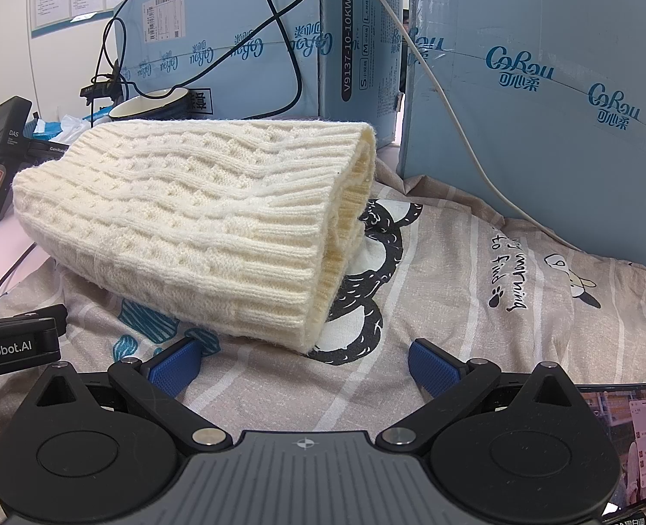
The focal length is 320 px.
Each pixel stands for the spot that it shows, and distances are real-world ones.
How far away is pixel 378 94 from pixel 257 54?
0.136m

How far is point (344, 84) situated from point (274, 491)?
0.305 meters

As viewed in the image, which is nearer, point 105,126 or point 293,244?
point 293,244

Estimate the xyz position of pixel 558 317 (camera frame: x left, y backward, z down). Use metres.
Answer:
(-0.133, -0.145, 0.030)

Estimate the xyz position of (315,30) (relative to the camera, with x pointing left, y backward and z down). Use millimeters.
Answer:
(3, -224, -196)

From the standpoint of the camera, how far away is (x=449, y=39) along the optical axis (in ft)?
0.568

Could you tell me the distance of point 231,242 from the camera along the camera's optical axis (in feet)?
0.393

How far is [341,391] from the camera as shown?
0.407 feet

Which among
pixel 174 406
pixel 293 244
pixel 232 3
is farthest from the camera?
pixel 232 3

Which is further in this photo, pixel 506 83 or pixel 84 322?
pixel 506 83

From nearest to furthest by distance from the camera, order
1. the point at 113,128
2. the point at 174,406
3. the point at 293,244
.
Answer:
1. the point at 174,406
2. the point at 293,244
3. the point at 113,128

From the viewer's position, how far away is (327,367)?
0.132 metres

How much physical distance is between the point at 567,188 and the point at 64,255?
327 mm

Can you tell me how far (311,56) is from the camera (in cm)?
24.1

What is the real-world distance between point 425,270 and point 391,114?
0.245 m

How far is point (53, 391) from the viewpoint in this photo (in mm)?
58

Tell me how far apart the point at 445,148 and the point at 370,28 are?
15.9 centimetres

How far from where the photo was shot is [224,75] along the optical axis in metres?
0.314

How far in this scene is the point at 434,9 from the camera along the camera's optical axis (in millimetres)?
164

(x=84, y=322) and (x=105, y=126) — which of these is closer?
(x=84, y=322)

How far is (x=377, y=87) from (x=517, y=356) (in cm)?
29.8

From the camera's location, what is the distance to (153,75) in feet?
1.284

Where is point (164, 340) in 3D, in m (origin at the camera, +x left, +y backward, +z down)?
(0.075, -0.139, 0.037)
